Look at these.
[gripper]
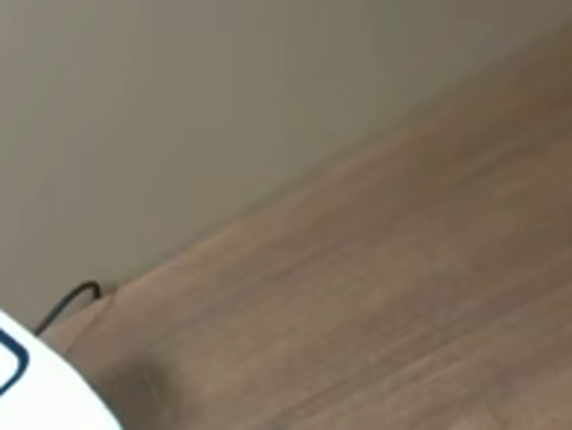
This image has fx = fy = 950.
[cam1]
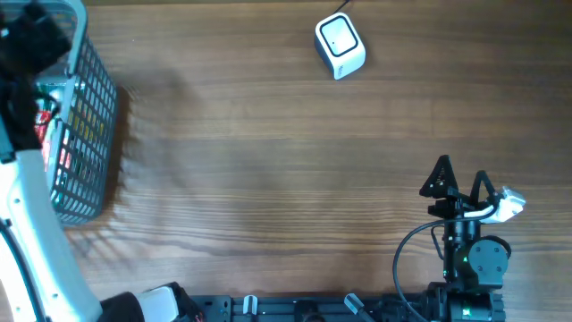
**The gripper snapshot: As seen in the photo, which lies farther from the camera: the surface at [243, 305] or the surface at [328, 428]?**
the surface at [243, 305]

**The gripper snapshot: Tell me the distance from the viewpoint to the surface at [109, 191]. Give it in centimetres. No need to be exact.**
63 centimeters

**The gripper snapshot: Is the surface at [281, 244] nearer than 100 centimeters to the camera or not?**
yes

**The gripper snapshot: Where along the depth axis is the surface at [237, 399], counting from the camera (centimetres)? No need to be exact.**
47 centimeters

